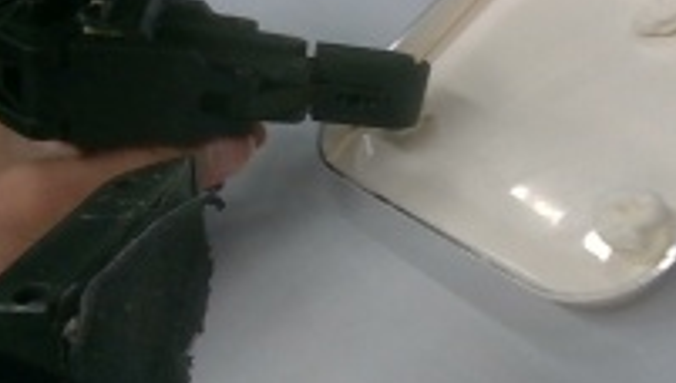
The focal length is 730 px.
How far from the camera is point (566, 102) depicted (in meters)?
0.27

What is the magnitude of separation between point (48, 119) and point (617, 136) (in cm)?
18.1

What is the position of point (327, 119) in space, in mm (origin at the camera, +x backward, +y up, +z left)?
(-246, 24, 3)

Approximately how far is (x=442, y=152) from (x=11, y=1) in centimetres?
15.3

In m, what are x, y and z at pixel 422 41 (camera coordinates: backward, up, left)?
(-0.308, 0.064, -0.036)

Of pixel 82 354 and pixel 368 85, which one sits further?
pixel 368 85

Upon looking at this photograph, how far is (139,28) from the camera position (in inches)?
8.56

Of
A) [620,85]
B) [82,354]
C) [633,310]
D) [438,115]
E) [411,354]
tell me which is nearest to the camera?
[82,354]

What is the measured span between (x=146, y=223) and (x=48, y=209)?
0.15 metres

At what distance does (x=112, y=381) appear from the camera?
0.07 metres

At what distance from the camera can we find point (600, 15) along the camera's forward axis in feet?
0.94

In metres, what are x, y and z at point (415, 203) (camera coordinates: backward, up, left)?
(-0.270, -0.004, -0.029)

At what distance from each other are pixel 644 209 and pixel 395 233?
0.298ft

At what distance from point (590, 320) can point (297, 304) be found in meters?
0.10

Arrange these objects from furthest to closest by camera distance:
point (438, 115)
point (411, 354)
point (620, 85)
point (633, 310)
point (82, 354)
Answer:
point (438, 115), point (620, 85), point (411, 354), point (633, 310), point (82, 354)

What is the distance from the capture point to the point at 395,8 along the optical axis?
1.164 ft

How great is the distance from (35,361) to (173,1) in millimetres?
202

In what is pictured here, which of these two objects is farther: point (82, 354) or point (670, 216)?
point (670, 216)

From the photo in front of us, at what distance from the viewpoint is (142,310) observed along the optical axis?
80 mm

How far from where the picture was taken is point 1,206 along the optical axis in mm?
218

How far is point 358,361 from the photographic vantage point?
24.2 cm

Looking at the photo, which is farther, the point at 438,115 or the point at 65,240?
the point at 438,115

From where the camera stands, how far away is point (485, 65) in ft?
0.98
